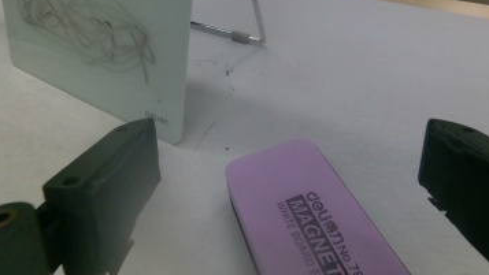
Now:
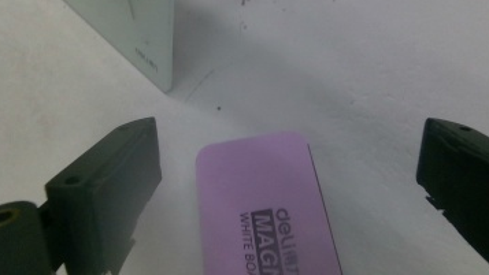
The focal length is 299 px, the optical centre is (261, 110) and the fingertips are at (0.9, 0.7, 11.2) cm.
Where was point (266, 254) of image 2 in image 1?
[309, 228]
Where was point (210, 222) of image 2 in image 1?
[251, 216]
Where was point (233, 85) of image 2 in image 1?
[235, 130]
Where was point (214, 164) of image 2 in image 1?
[243, 171]
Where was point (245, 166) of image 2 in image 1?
[270, 168]
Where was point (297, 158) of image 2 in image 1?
[312, 155]
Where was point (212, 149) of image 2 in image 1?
[238, 162]
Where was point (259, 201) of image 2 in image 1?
[290, 191]
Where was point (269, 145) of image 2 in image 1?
[285, 151]
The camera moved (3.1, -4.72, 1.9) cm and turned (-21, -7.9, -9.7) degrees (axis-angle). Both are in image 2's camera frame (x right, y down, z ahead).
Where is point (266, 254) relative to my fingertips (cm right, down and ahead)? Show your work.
In image 1: (309, 228)
Lens distortion: small
Without the rotation = (309, 228) rotated by (21, 7.9, 9.7) degrees = (337, 124)
Disparity in y = 124 - 254 = -130 px
Pixels from centre = 124 - 110 = 14 px
Depth = (focal length * move down - pixels from centre * move ahead) / disparity = (299 * (-4.72) - 14 * 1.9) / (-130) = (-1411.28 - 26.6) / (-130) = -1437.88 / (-130) = 11.1 cm
Right of the camera = (x - centre x) * depth / focal length = (266 - 261) * 11.1 / 299 = 0.2 cm
Down from the camera = (y - centre y) * depth / focal length = (254 - 110) * 11.1 / 299 = 5.3 cm
From the fingertips = (right, down, depth) - fingertips = (0.2, 5.3, 11.1) - (0.9, 0.7, 11.2) = (-0.7, 4.6, -0.1) cm
Between the fingers? no
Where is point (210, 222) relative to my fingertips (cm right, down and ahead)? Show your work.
In image 1: (251, 216)
Lens distortion: small
Without the rotation = (251, 216) rotated by (21, 7.9, 9.7) degrees = (284, 103)
Disparity in y = 103 - 222 = -119 px
Pixels from centre = 103 - 110 = -7 px
Depth = (focal length * move down - pixels from centre * move ahead) / disparity = (299 * (-4.72) - (-7) * 1.9) / (-119) = (-1411.28 - (-13.3)) / (-119) = -1397.98 / (-119) = 11.7 cm
Right of the camera = (x - centre x) * depth / focal length = (210 - 261) * 11.7 / 299 = -2.0 cm
Down from the camera = (y - centre y) * depth / focal length = (222 - 110) * 11.7 / 299 = 4.4 cm
From the fingertips = (right, down, depth) - fingertips = (-2.0, 4.4, 11.7) - (0.9, 0.7, 11.2) = (-2.9, 3.7, 0.5) cm
Between the fingers? no
